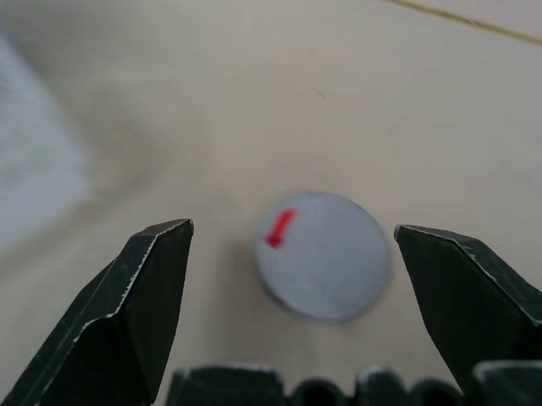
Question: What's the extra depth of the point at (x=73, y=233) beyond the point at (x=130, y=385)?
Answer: 6.8cm

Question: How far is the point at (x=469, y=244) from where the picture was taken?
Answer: 7.2cm

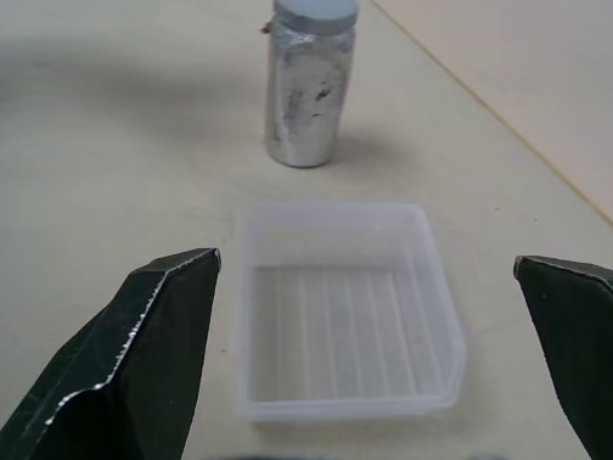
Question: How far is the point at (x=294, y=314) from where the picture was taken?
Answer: 26.1cm

